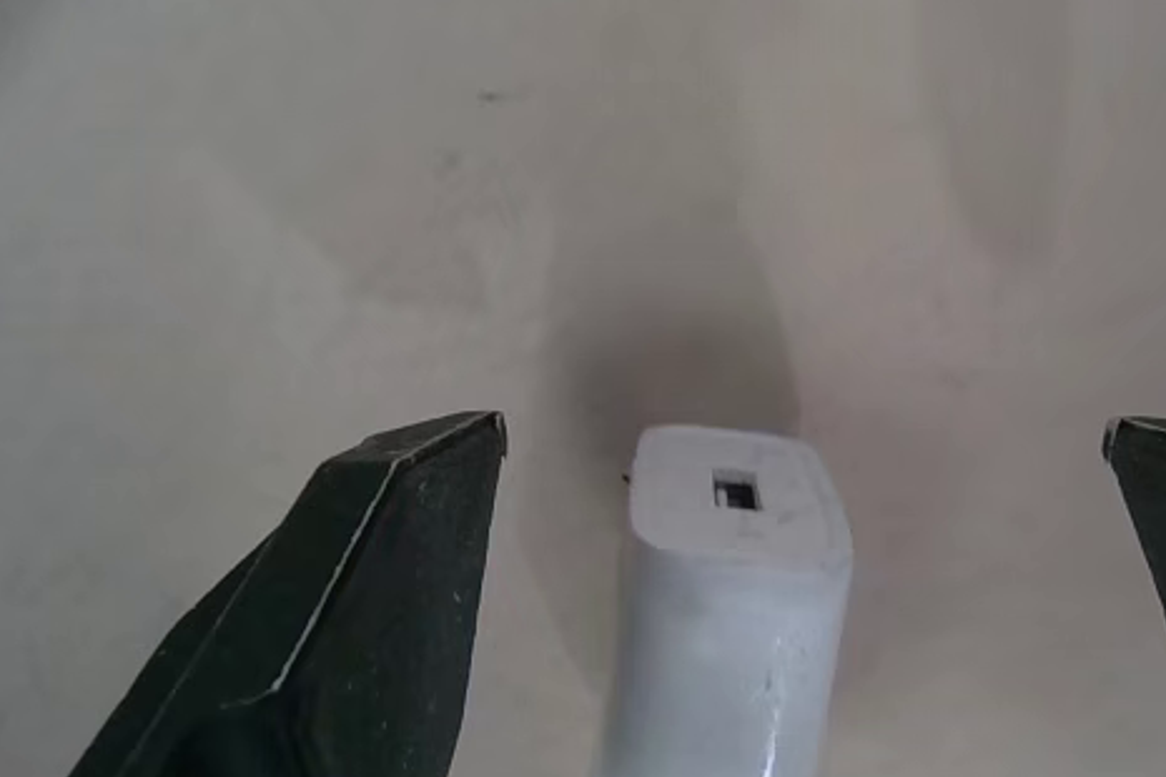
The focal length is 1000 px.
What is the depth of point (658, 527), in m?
0.10
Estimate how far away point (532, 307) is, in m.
0.12
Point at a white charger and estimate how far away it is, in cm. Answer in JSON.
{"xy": [740, 567], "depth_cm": 10.1}
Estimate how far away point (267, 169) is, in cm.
11.8
